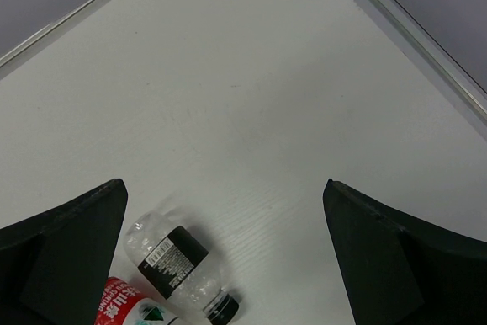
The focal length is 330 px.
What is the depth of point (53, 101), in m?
0.483
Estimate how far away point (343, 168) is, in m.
0.352
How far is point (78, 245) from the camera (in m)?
0.103
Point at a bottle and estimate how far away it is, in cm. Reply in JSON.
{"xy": [181, 269], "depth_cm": 31.6}
